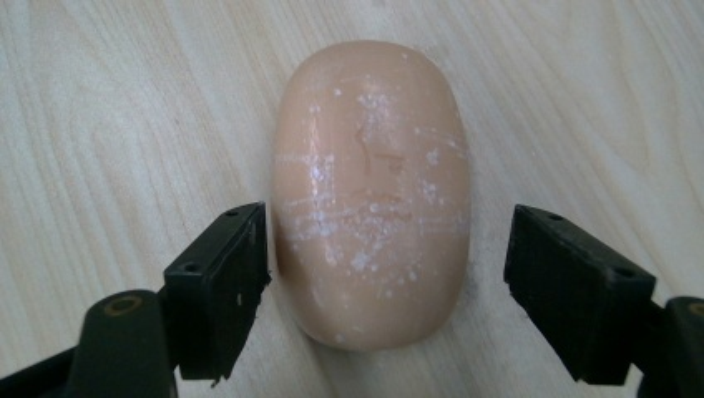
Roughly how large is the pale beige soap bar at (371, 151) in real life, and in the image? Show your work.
Real span ≈ 8.8 cm
Endpoints: (371, 42), (371, 349)
Span in pixels = 349 - 42 = 307 px
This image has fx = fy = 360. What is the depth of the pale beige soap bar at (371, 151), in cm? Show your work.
Depth = focal length × real span / span in pixels = 360 × 8.8 / 307 = 10.3 cm
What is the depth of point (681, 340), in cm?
5.4
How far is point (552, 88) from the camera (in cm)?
13.1
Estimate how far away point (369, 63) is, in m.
0.102
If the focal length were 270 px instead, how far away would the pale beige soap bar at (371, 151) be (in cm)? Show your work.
Depth = focal length × real span / span in pixels = 270 × 8.8 / 307 = 7.7 cm
